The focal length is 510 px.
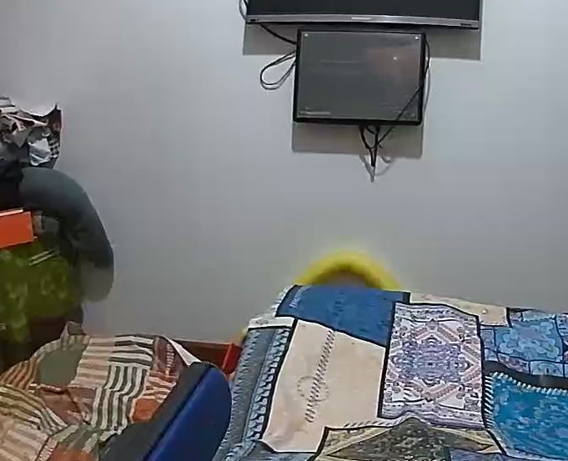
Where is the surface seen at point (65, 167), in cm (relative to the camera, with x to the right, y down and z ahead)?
(-85.5, -22.6, 183.5)

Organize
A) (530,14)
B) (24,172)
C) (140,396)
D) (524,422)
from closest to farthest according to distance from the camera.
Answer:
(524,422)
(140,396)
(530,14)
(24,172)

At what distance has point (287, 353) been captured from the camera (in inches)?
32.56

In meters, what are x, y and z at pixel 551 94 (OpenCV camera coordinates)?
(0.840, -0.448, 1.441)

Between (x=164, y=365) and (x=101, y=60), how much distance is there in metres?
1.161

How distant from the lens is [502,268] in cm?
158.7

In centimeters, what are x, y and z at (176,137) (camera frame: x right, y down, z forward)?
(-38.0, -30.9, 172.4)

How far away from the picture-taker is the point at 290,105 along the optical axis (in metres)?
1.631

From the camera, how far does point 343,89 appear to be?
1508 millimetres

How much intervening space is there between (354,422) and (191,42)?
1.375m

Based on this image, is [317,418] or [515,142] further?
[515,142]

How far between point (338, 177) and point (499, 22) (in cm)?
72.5

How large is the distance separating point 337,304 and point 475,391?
1.009ft

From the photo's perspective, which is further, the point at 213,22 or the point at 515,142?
the point at 213,22

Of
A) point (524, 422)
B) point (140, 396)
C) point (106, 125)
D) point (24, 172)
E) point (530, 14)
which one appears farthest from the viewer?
point (106, 125)

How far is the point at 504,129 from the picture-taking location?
1.498 m

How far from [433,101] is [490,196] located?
1.186 feet

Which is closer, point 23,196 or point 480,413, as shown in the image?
point 480,413

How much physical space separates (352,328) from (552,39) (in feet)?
3.889

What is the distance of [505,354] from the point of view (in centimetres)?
84.3

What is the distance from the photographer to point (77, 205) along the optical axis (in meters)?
1.661

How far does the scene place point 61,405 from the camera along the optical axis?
3.264 feet

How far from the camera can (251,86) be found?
164.2 centimetres
